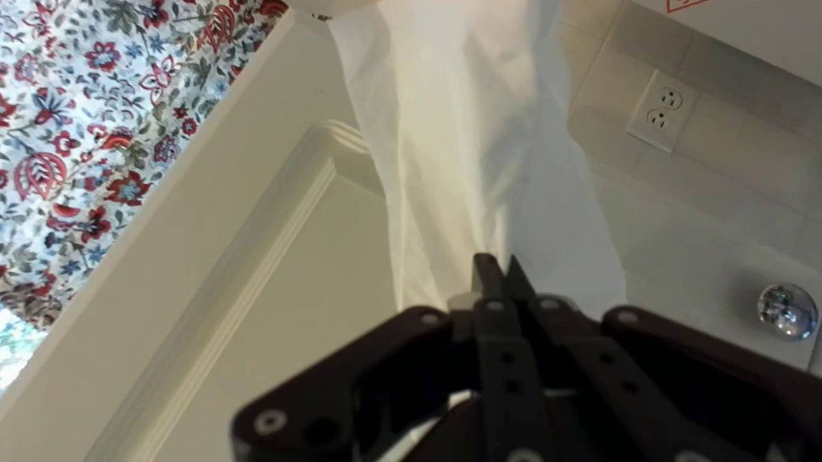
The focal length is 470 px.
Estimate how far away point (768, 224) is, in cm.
62.1
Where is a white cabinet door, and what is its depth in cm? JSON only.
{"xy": [308, 308], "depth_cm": 26.3}
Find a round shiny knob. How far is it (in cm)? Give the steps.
Position in the image: (788, 310)
Endpoints: (787, 283), (787, 340)
Size in pixels = 340 - 283 = 57 px
Real size ≈ 3.1 cm
Distance from the camera = focal length · real size / size in pixels = 470 · 3.1 / 57 = 25.6 cm
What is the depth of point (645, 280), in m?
0.267
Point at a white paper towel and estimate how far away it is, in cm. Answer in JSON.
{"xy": [458, 148], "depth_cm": 16.7}
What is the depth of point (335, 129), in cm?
28.6
